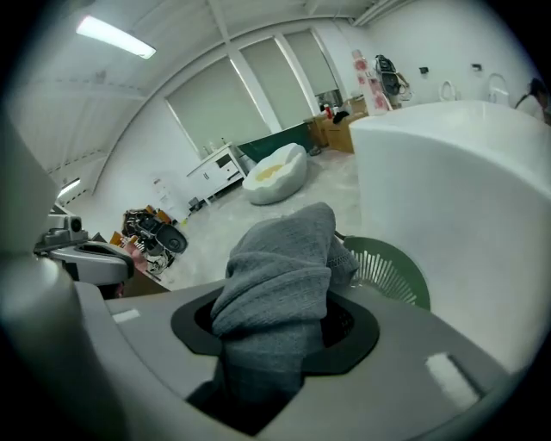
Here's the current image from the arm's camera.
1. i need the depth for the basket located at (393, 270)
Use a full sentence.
The camera is separated from the basket located at (393, 270) by 0.27m.
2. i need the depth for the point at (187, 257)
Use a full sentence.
As far as I can tell, the point at (187, 257) is 1.33m from the camera.
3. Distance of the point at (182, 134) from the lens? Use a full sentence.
The distance between the lens and the point at (182, 134) is 2.10m.
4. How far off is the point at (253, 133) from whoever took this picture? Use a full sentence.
The camera depth at the point at (253, 133) is 2.37m.
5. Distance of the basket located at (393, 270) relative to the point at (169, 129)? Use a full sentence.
Taking depth into account, the point at (169, 129) and the basket located at (393, 270) are 3.66m apart.
